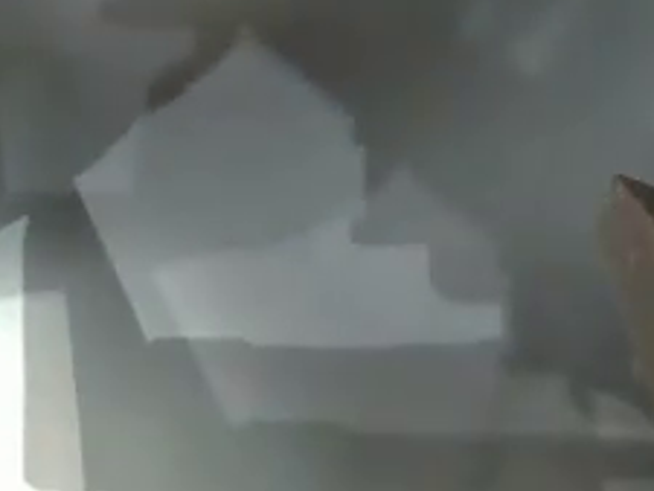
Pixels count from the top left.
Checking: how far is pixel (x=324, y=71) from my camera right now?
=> The depth of pixel (x=324, y=71) is 21 cm.
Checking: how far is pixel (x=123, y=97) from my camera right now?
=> The depth of pixel (x=123, y=97) is 21 cm.
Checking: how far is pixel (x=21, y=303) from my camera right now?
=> The depth of pixel (x=21, y=303) is 21 cm.
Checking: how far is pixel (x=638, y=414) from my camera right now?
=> The depth of pixel (x=638, y=414) is 22 cm.
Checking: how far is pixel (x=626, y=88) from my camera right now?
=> The depth of pixel (x=626, y=88) is 21 cm.
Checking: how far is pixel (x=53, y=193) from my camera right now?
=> The depth of pixel (x=53, y=193) is 21 cm.
